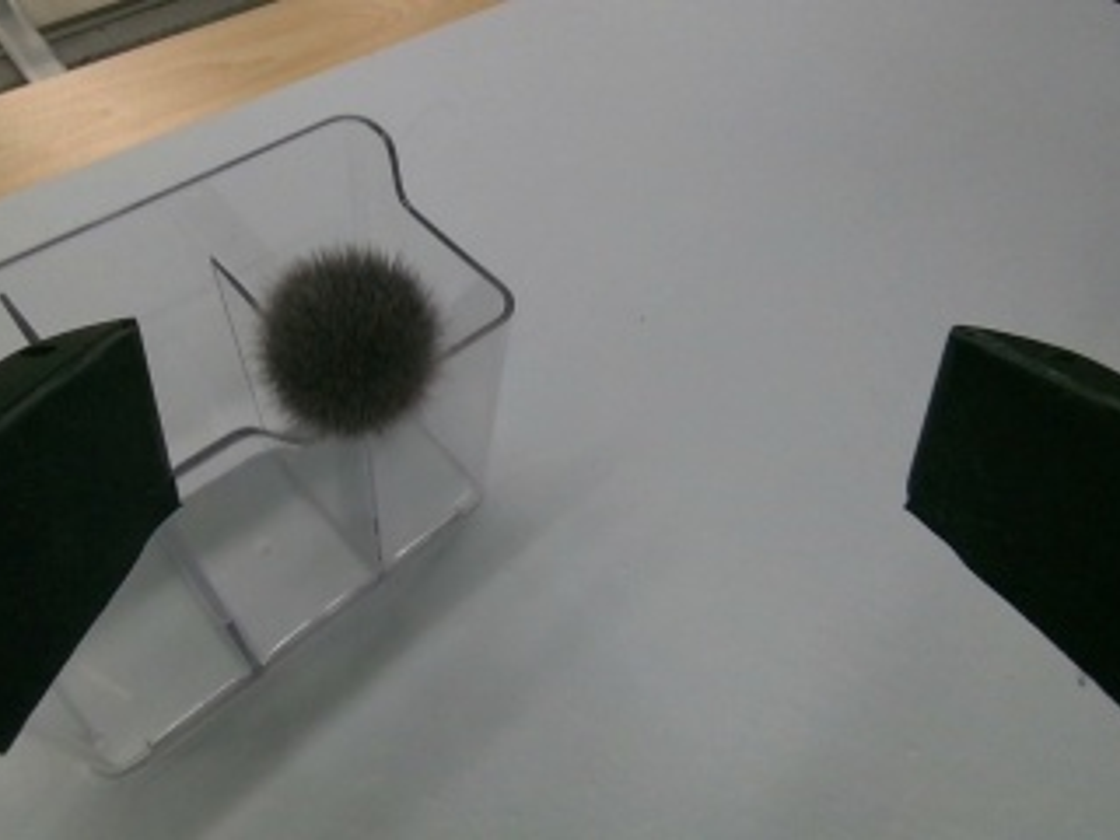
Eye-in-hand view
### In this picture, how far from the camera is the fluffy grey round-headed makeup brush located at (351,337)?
4.0 inches.

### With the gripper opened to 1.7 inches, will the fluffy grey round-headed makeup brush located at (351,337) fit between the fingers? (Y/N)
Y.

